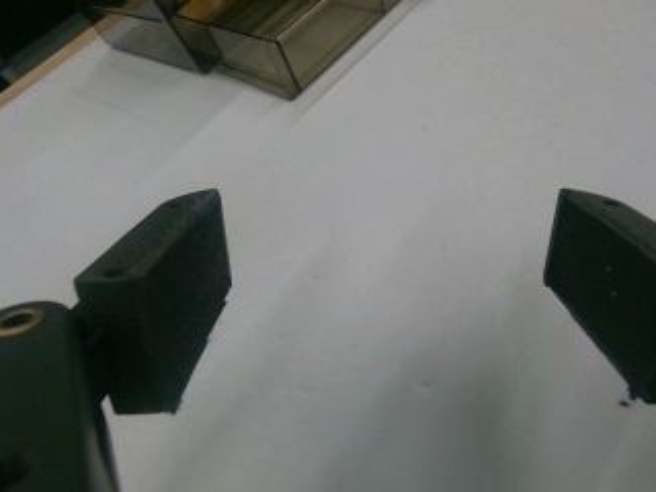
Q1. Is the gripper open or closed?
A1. The gripper is open.

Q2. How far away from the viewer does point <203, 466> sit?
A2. 145mm

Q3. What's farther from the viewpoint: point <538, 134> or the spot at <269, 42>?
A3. The spot at <269, 42>

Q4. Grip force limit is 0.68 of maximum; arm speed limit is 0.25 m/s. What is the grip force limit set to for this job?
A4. The grip force limit is set to 0.68 of maximum.

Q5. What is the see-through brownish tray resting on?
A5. The tray is resting on a white surface.

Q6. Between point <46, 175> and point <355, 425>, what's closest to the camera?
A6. Point <355, 425>

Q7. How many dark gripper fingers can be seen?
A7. Two fingers

